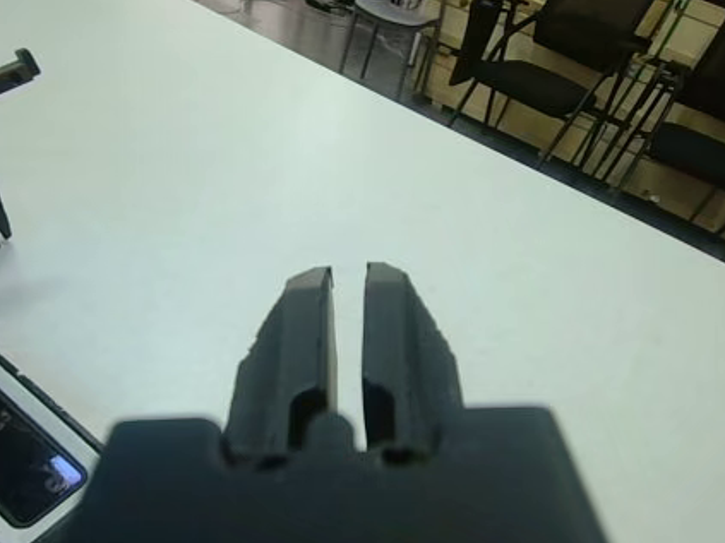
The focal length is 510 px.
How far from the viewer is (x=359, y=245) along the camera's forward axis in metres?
0.399

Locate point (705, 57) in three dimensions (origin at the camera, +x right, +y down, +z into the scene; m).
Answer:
(1.485, -0.927, 2.285)

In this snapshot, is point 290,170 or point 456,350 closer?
point 456,350

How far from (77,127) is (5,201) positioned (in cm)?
12.8

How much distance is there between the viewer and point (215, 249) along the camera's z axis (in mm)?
350

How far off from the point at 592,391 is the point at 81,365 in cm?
30.5

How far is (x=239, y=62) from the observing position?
665 mm

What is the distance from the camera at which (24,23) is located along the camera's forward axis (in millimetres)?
585

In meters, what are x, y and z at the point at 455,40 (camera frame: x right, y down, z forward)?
(0.508, -1.271, 2.884)

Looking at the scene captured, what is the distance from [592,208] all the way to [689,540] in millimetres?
377

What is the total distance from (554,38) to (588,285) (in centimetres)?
255.1

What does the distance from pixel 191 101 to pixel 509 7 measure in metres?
2.418

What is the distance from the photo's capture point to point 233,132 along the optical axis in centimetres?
50.0

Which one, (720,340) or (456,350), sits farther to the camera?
(720,340)

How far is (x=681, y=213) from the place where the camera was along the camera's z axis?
251.4 centimetres

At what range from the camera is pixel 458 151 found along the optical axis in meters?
0.599

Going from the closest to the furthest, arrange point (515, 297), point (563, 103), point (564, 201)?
point (515, 297), point (564, 201), point (563, 103)

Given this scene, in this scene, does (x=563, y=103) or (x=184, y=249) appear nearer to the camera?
(x=184, y=249)

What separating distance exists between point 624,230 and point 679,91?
7.259 feet

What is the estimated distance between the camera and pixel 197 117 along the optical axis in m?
0.506

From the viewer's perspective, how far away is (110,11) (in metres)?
0.694

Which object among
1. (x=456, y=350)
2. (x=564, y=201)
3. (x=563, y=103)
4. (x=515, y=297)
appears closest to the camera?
(x=456, y=350)

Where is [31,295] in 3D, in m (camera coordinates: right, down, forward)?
(-0.183, 0.013, 0.276)
